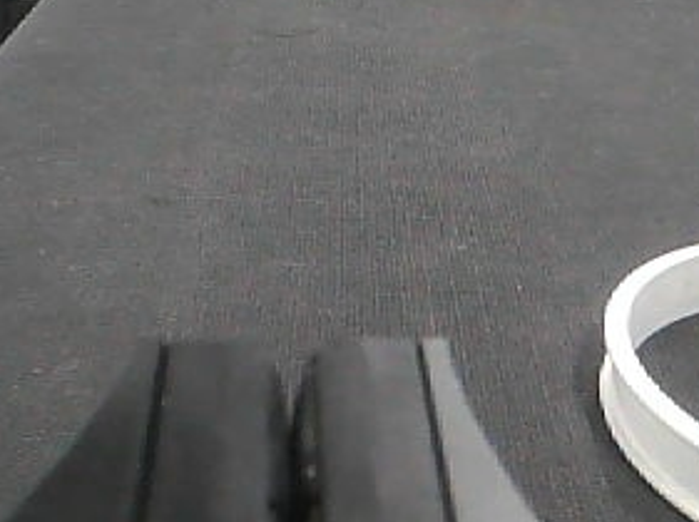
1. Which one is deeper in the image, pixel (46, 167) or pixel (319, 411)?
pixel (46, 167)
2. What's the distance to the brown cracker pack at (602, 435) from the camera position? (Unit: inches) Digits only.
no brown cracker pack in this image
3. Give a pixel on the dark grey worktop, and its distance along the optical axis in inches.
(319, 128), 23 in
